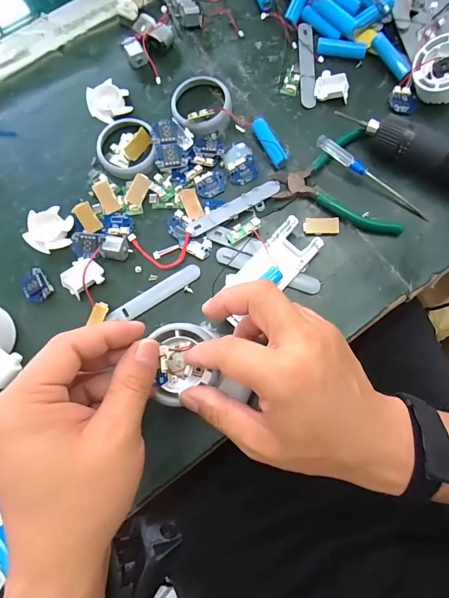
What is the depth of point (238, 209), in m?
0.326
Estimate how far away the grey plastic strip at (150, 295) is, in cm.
31.7
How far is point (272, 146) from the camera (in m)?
0.335
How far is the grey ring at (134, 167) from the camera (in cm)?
33.9
